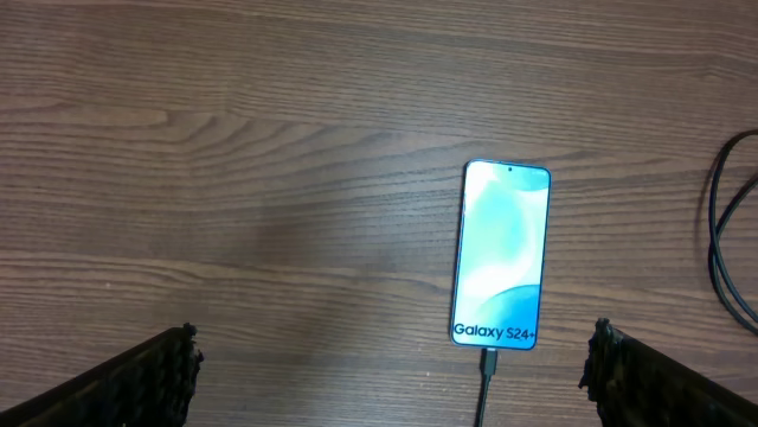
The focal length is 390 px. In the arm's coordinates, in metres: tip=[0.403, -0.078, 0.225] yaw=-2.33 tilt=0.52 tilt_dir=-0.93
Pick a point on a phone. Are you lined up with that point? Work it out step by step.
Phone: at (506, 189)
Where the gripper would land: (352, 268)
Offset right in the image ≈ 0.130 m
Offset up in the image ≈ 0.068 m
Image right, in the arm's axes = (cos(yaw), sin(yaw)) = (cos(-2.33), sin(-2.33)) = (-0.688, -0.725)
Image up, in the arm's axes = (-sin(yaw), cos(yaw)) = (0.725, -0.688)
Move = offset right × image right + offset up × image up = 0.130 × (-0.688, -0.725) + 0.068 × (0.725, -0.688) = (-0.040, -0.141) m
Goal = tip + move = (0.403, -0.078) + (-0.040, -0.141) = (0.363, -0.219) m
Length of the move = √((-0.040)² + (-0.141)²) = 0.147 m
Lined up (within 0.02 m)? 0.147 ≥ 0.02, so no
